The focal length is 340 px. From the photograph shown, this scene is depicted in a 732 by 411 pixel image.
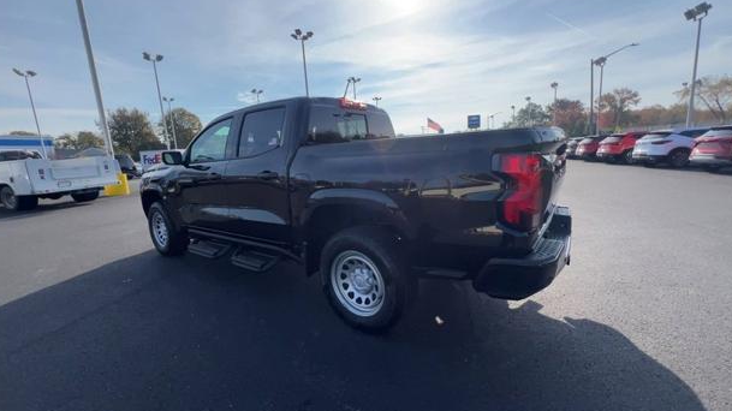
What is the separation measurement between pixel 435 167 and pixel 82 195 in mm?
14349

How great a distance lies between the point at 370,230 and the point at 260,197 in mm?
1405

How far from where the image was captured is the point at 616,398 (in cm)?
212

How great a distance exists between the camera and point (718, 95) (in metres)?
57.2

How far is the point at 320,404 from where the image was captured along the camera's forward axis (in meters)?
2.22

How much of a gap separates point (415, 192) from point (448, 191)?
0.26 metres

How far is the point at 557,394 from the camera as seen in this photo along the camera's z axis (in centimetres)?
218

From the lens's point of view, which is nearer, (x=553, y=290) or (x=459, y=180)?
(x=459, y=180)

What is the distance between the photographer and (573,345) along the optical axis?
2668 mm

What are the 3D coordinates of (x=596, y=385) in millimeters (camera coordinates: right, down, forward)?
(1525, 1186, 2243)

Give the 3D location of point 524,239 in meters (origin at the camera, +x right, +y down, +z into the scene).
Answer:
(1.07, 0.23, 2.30)

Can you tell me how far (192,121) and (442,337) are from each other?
274 feet

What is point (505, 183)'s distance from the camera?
2251 millimetres

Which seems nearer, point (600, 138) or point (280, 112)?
point (280, 112)

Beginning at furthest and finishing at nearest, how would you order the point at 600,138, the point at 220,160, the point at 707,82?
the point at 707,82 → the point at 600,138 → the point at 220,160

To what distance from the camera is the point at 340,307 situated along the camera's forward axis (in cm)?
315

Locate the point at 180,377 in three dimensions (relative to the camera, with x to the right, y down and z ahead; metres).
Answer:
(-1.34, 1.25, 2.52)

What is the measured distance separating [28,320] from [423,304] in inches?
158

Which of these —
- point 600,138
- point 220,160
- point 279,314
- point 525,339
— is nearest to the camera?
point 525,339

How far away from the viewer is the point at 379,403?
7.24 feet

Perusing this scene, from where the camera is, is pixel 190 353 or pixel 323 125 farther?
pixel 323 125

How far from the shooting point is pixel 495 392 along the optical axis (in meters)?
2.23

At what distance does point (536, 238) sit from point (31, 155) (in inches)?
802
